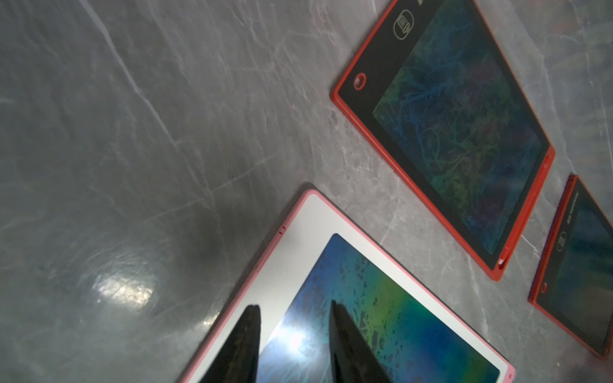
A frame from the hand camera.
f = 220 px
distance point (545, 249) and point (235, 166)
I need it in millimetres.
roughly 324 mm
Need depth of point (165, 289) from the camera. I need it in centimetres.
roughly 10.8 cm
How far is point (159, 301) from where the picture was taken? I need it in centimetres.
roughly 10.7 cm
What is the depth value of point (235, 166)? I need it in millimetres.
roughly 118 mm
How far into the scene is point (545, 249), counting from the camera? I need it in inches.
roughly 9.4 in
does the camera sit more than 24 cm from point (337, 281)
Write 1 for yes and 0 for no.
0
